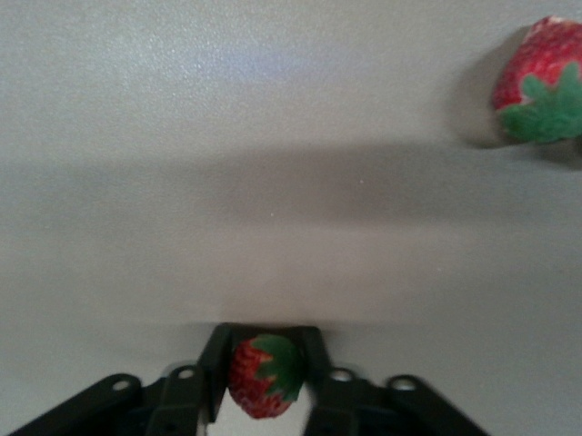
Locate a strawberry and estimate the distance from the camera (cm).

265,374, 13 cm

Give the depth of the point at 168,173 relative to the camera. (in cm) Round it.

14 cm

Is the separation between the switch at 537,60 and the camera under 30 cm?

I can't see the switch here.

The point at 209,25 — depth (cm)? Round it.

12 cm

